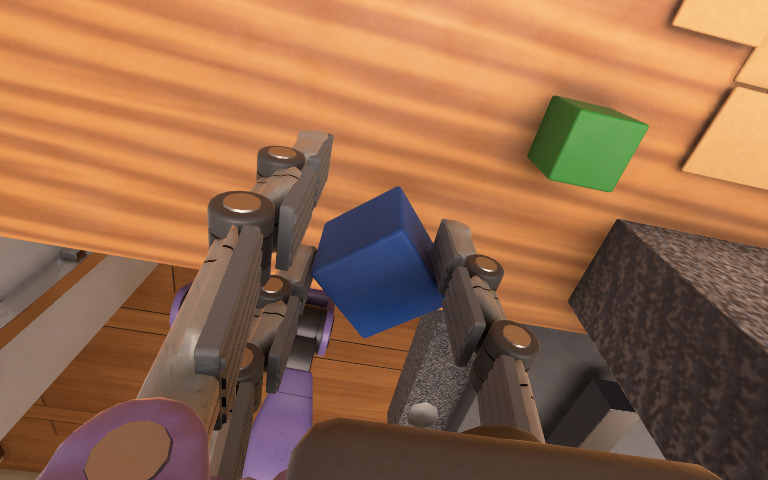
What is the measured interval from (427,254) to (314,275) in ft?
0.168

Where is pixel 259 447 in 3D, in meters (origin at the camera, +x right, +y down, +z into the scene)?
(-0.193, 0.321, 0.587)

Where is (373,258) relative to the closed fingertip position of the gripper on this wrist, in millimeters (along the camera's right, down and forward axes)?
(-2, 3, 1)

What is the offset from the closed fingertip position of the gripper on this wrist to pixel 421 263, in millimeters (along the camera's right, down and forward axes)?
(18, 5, 2)

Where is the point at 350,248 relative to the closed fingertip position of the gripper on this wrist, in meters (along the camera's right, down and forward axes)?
(-0.012, -0.001, 0.004)

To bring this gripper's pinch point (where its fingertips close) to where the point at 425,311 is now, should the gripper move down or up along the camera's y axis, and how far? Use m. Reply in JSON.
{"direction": "down", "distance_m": 0.028}

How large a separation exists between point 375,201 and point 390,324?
59 millimetres

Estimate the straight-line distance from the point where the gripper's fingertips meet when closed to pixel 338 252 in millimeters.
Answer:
18

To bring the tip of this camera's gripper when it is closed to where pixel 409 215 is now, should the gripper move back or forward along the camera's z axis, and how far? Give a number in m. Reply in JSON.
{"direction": "forward", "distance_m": 0.019}

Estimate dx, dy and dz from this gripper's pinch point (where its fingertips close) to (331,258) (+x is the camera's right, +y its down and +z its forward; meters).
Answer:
(-0.020, 0.004, 0.005)

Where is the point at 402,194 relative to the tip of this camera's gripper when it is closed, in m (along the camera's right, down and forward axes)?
(0.011, -0.026, 0.026)

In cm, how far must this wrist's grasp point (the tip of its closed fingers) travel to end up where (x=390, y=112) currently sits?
14.4

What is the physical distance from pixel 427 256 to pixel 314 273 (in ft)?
0.165

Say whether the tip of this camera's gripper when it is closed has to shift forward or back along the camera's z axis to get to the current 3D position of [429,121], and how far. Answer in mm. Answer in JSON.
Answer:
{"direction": "forward", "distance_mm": 112}

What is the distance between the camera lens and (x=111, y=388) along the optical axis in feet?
5.172

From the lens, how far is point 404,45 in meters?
0.242

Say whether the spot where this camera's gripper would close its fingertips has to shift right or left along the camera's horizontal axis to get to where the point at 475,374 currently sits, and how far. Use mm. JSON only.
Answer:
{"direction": "right", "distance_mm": 30}

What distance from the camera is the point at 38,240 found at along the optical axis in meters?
0.319

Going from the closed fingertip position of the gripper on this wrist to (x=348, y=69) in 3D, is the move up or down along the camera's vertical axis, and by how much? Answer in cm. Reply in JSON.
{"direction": "up", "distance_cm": 11.7}

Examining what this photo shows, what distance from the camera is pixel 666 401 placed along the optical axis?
0.234 m
